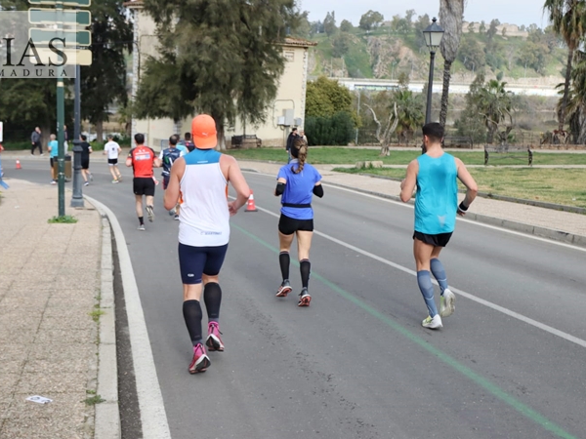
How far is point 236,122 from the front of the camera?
2221 inches

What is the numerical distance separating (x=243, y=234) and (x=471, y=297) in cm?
586

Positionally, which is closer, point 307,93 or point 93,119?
point 93,119

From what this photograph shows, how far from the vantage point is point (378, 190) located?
76.2 ft

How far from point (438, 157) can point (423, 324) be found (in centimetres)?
164

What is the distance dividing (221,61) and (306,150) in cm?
3433

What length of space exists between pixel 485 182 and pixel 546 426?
20715 millimetres

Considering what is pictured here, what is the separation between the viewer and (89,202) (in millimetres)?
19205

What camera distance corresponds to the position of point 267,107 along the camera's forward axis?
48377 millimetres

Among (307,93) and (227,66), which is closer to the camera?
(227,66)

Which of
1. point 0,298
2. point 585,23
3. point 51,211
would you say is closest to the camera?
point 0,298

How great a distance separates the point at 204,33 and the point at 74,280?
35.6 m

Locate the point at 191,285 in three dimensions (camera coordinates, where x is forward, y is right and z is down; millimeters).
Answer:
(5832, -813, 530)

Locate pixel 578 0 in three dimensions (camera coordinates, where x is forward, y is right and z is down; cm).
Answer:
(5032, 1953, -1500)

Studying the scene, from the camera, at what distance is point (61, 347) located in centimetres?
594

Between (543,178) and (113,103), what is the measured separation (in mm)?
40631

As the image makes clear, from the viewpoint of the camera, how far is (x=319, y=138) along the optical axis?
201ft

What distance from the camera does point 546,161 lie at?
123ft

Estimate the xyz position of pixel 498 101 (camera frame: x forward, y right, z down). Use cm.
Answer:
(6457, 1808, -1036)

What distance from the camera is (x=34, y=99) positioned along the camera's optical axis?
1858 inches

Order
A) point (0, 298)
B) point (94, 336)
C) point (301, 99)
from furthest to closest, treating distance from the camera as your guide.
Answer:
1. point (301, 99)
2. point (0, 298)
3. point (94, 336)

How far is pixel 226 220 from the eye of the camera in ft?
19.2

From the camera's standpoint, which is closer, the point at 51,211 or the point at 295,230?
the point at 295,230
